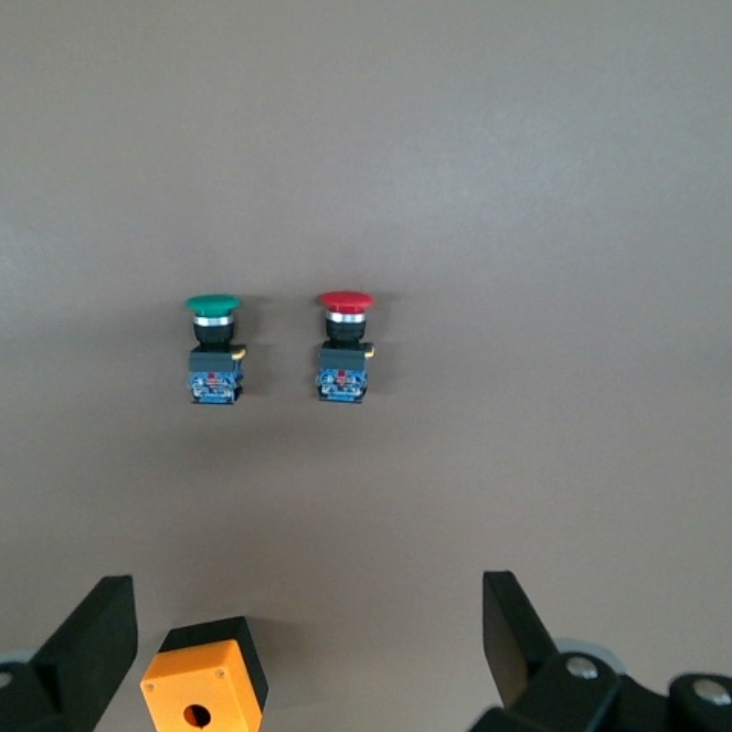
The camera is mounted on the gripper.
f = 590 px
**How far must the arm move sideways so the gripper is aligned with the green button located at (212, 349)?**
It's 87 mm to the left.

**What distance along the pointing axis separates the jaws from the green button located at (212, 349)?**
Around 284 mm to go.

